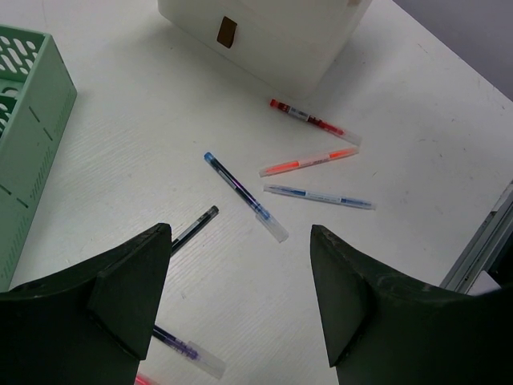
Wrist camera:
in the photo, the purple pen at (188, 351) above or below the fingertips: below
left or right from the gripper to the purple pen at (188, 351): left
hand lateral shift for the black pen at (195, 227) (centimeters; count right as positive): -6
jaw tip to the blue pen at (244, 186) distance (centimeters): 24
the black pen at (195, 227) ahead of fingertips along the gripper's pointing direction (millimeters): 114
